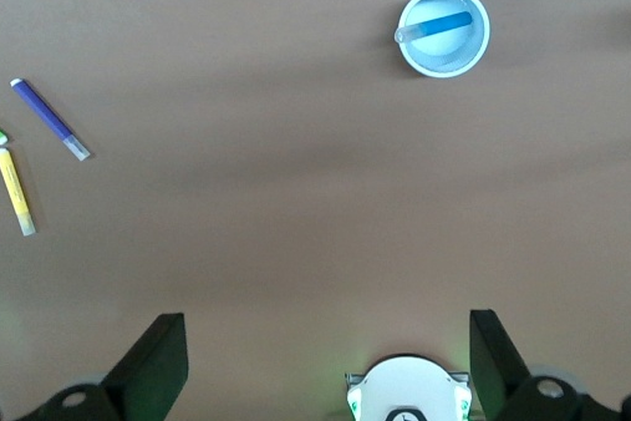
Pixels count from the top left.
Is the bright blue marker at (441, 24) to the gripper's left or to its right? Right
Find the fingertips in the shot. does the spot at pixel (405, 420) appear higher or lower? Lower
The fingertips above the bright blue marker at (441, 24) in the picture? No
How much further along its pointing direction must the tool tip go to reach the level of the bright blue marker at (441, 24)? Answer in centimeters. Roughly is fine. 37 cm
